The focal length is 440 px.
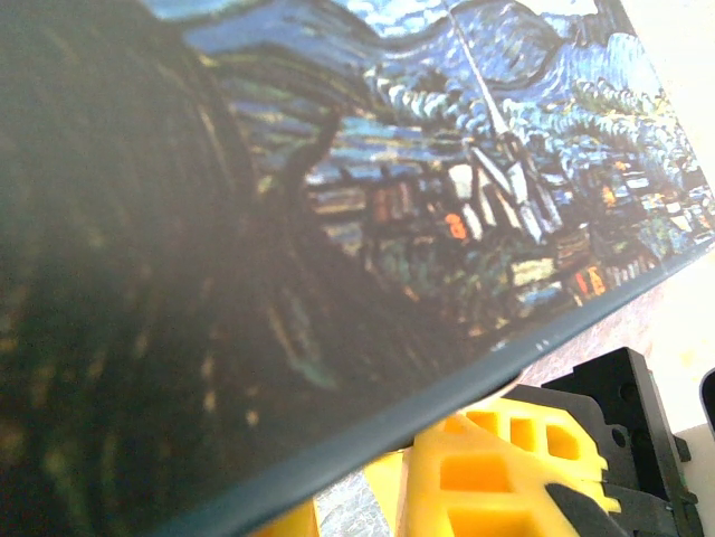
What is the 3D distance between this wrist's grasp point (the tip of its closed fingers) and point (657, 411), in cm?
11.6

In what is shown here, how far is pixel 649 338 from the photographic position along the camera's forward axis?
52.8 cm

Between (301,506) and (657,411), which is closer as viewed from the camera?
(301,506)

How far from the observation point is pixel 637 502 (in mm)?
124

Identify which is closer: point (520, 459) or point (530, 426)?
point (520, 459)

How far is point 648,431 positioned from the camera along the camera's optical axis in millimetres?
139

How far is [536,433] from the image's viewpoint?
0.427 ft

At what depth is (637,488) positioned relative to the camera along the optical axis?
0.131 metres

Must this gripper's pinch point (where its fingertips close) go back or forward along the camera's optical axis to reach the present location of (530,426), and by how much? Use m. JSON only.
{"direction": "forward", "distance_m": 0.038}

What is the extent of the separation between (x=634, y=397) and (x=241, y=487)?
5.72 inches

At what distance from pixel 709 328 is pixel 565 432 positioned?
1.914ft

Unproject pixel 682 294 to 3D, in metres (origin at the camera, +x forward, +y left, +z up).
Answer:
(0.581, -0.441, -0.034)

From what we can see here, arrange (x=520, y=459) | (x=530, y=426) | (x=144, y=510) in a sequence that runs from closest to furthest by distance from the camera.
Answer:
(x=144, y=510), (x=520, y=459), (x=530, y=426)

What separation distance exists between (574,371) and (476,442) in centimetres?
11.4

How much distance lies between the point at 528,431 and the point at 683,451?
0.189ft

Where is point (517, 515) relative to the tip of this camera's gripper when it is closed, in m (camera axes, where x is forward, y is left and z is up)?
(-0.037, -0.020, 0.003)

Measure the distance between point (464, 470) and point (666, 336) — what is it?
66.9cm

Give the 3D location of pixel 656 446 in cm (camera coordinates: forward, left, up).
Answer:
(13.6, -9.5, -5.5)

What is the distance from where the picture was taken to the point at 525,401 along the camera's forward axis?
0.450 feet

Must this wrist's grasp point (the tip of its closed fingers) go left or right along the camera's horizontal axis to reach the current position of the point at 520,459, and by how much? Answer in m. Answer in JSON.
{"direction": "right", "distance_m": 0.026}

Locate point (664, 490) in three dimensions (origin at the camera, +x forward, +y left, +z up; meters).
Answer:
(0.128, -0.092, -0.065)

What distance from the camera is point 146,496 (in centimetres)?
4.8

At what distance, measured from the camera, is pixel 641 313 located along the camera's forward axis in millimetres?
489

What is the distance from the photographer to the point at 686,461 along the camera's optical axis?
5.60 inches

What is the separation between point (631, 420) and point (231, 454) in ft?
0.469

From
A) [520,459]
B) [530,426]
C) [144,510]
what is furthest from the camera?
[530,426]

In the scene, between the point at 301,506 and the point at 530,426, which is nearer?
the point at 301,506
